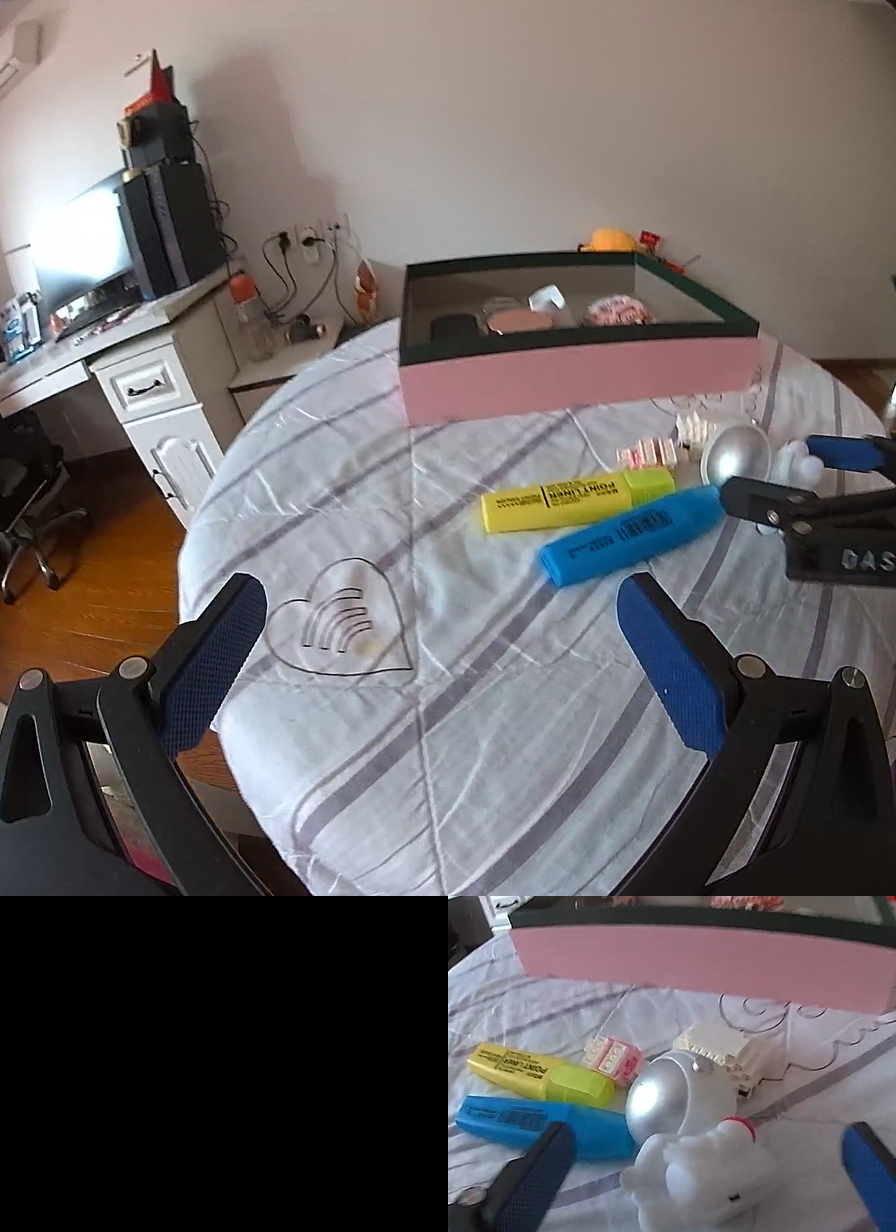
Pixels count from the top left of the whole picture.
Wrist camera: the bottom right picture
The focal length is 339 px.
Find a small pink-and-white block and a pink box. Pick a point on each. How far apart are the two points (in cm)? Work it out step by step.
Small pink-and-white block: pixel (614, 1060), depth ≈ 15.5 cm
Pink box: pixel (707, 963), depth ≈ 20.4 cm
Offset across the image ≈ 7.0 cm
Depth offset = 20.4 − 15.5 = 4.9 cm
Total distance = √(offset across the image² + depth offset²) = √(7.0² + 4.9²) = 8.5 cm
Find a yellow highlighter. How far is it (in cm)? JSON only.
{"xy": [538, 1073], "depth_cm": 15.8}
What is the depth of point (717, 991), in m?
0.215
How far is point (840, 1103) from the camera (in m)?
0.146
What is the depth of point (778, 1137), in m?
0.137
